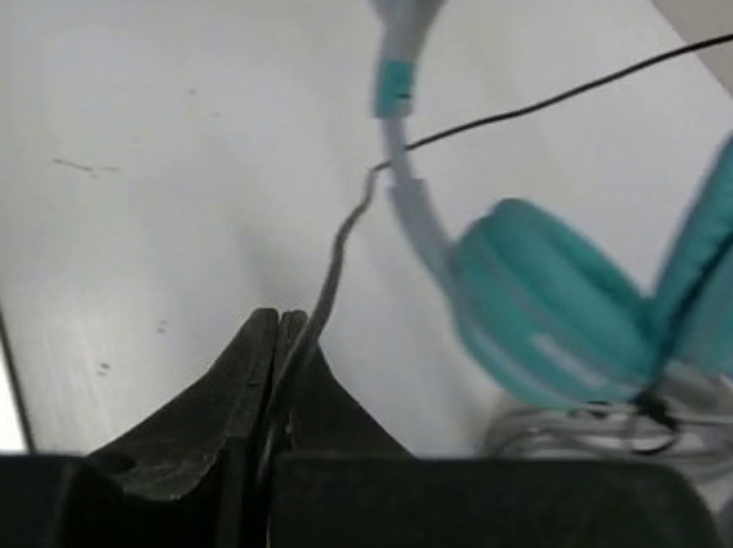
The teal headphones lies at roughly 26.6 cm from the camera.
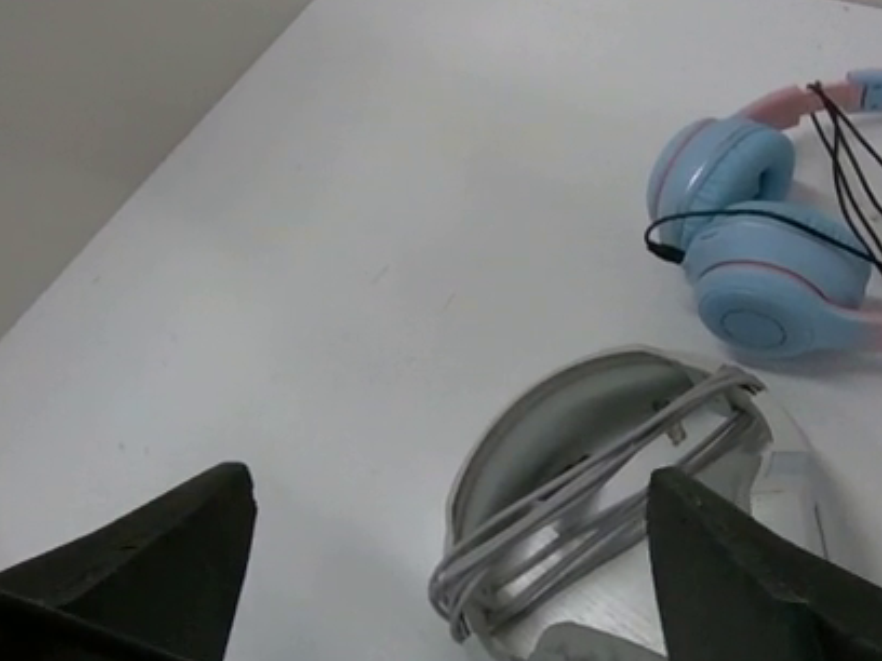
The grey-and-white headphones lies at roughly 41.0 cm from the camera.
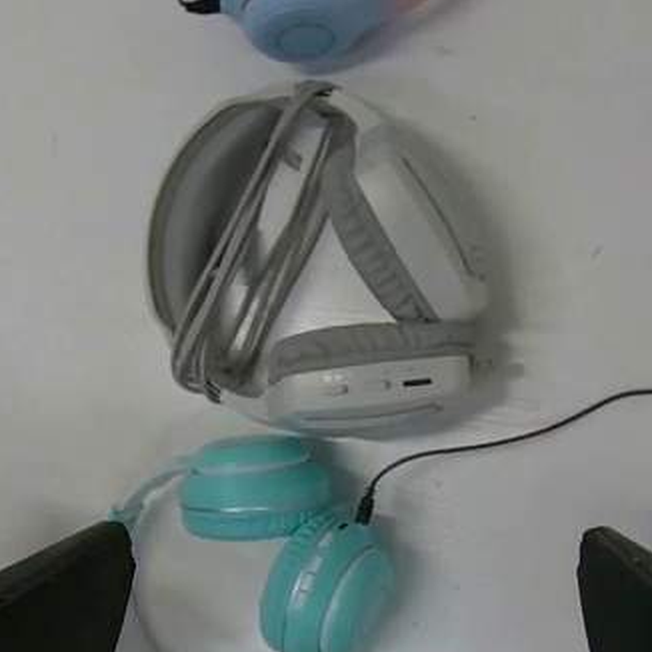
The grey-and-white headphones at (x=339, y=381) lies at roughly 38.9 cm from the camera.
